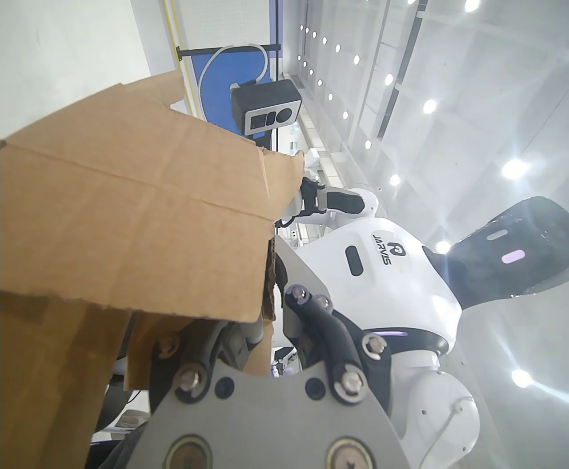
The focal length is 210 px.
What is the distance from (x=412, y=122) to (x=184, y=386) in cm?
569.2

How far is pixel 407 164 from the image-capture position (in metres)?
4.523

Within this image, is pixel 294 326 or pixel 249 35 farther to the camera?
pixel 249 35

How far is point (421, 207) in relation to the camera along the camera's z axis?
431.3 cm

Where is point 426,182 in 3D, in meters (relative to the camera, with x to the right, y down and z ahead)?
(3.127, -1.135, 4.194)

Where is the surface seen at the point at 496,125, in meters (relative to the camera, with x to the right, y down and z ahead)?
(3.456, -1.749, 2.956)

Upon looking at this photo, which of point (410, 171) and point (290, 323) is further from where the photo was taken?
point (410, 171)

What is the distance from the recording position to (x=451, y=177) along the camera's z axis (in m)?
3.736

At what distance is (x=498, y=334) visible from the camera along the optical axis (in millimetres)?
2979

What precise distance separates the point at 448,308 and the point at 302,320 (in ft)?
1.427

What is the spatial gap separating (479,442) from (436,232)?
3645 mm

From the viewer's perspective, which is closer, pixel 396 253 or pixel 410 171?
pixel 396 253

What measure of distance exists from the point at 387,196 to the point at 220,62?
4405 millimetres

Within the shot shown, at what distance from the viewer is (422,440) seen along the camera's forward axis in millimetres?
261

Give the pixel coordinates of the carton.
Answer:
(134,212)

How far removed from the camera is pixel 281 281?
0.101 m

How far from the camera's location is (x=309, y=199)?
246 mm

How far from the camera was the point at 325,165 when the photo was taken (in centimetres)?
617.4
